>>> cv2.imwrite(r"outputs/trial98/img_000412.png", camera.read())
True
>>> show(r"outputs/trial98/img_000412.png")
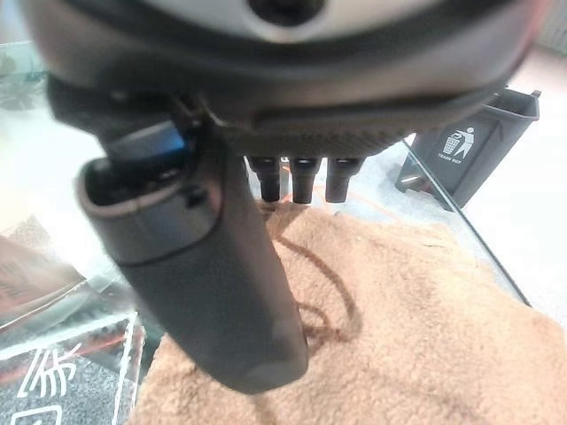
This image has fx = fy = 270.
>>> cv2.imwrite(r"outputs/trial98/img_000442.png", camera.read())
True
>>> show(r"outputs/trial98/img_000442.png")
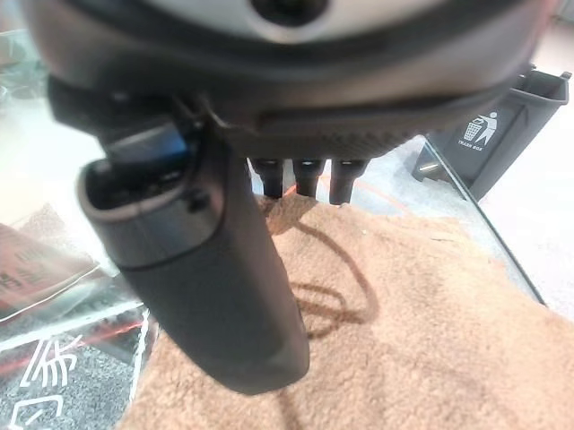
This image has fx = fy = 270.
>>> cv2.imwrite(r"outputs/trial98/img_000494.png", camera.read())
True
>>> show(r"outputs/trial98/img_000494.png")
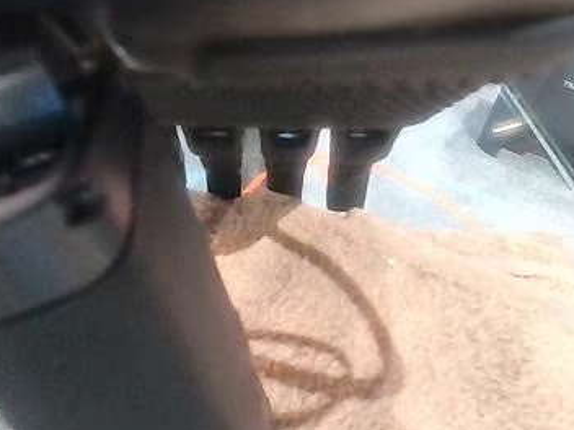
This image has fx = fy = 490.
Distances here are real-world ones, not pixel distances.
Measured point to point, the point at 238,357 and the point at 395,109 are 0.05 m apart.
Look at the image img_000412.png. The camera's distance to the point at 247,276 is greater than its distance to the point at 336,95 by 0.02 m.
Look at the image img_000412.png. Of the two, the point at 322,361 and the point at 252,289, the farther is the point at 322,361.
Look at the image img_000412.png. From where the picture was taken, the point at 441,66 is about 0.05 m away.
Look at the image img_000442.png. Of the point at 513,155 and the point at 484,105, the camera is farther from the point at 513,155.
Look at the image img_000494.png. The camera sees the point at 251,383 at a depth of 0.09 m.
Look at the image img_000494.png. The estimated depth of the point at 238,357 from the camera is 0.09 m.
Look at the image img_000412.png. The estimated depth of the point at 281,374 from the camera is 0.11 m.
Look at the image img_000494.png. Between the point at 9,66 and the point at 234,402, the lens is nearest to the point at 9,66.
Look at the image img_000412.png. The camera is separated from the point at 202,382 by 0.13 m.
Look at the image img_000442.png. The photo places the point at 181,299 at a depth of 0.06 m.
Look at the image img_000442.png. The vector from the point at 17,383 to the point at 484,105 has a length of 0.23 m.
